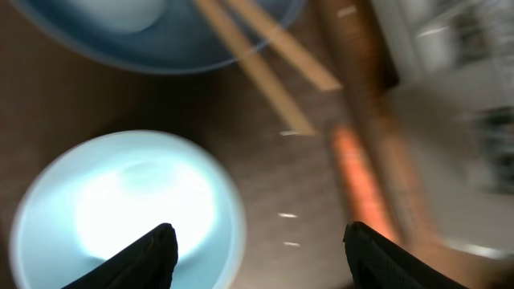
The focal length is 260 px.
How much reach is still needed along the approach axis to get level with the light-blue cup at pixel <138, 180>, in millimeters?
89 mm.
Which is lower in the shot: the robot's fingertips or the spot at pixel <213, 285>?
The spot at pixel <213, 285>.
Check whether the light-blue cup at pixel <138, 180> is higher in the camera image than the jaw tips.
Yes.
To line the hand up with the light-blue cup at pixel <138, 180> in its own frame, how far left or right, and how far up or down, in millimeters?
Left 88 mm, down 35 mm.
